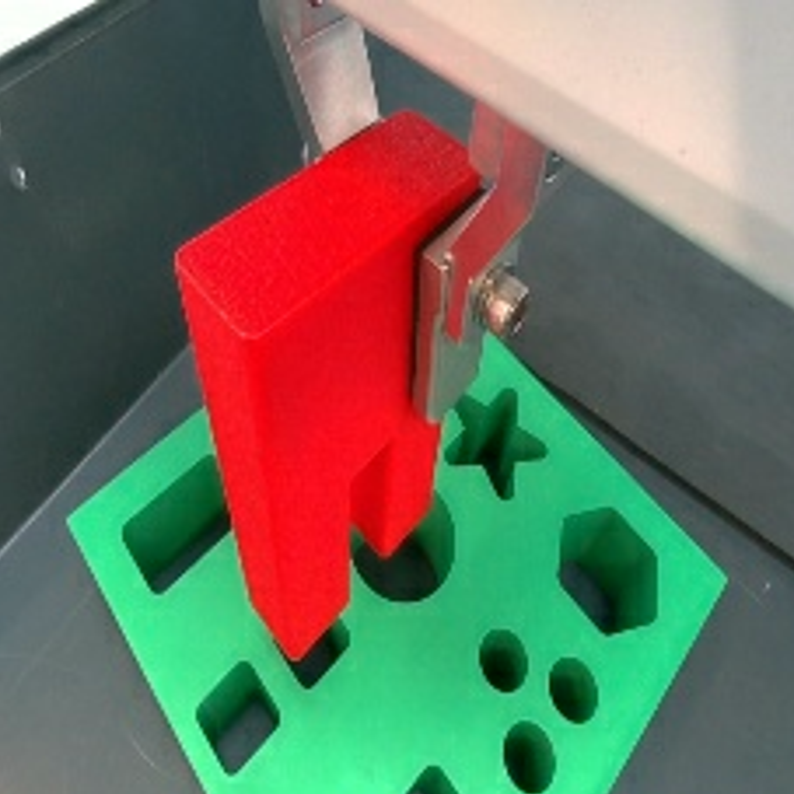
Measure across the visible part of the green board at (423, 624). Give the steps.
Actual size ~ 24.0 cm
Opposite edges: (187, 748), (655, 505)
Size in pixels = sqrt((655 - 187)**2 + (748 - 505)**2) = 527 px
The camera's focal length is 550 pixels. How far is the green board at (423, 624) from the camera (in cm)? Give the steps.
Depth = focal length * actual size / size in pixels = 550 * 24.0 / 527 = 25.0 cm
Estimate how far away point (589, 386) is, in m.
0.36
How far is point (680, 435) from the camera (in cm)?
34.1
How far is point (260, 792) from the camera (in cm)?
21.3
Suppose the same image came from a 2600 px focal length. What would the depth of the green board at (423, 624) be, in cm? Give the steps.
Depth = focal length * actual size / size in pixels = 2600 * 24.0 / 527 = 118.4 cm
